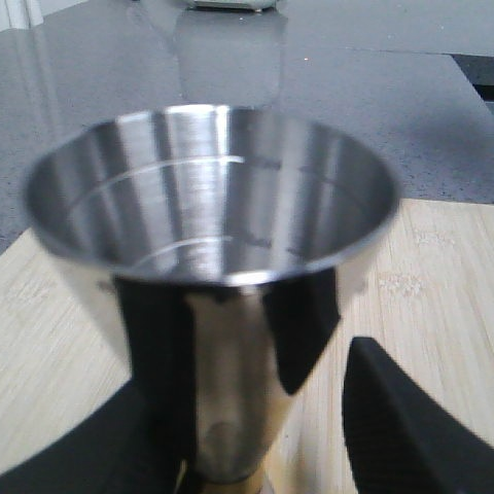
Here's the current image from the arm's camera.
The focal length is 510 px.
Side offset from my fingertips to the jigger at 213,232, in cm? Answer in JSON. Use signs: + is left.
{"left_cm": 1.1}
